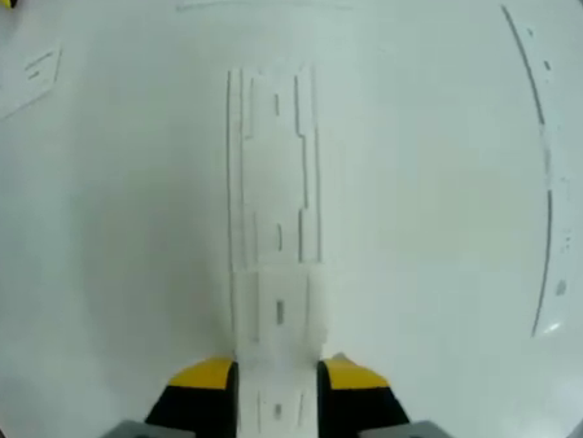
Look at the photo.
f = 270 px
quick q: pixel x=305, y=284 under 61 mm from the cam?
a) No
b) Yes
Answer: a)
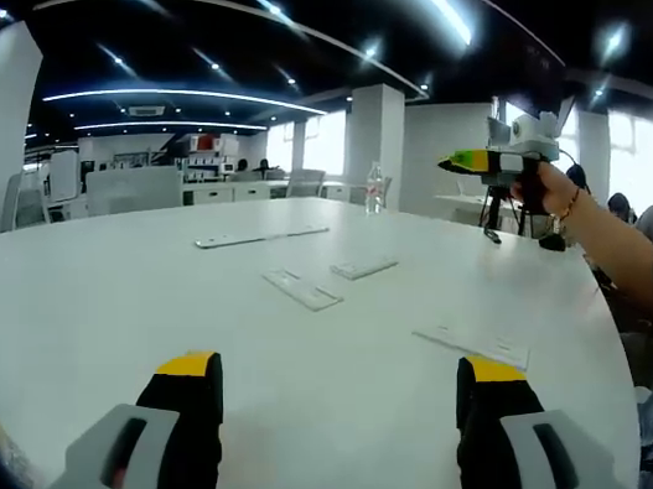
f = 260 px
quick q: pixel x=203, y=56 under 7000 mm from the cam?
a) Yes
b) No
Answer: a)
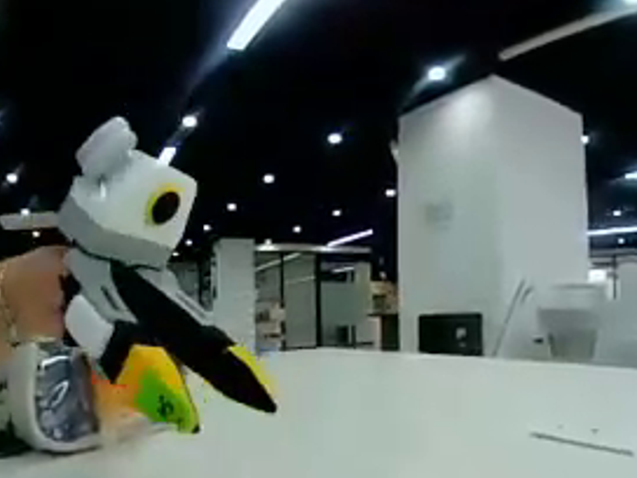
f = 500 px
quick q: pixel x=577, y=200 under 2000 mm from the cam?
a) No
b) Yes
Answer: a)
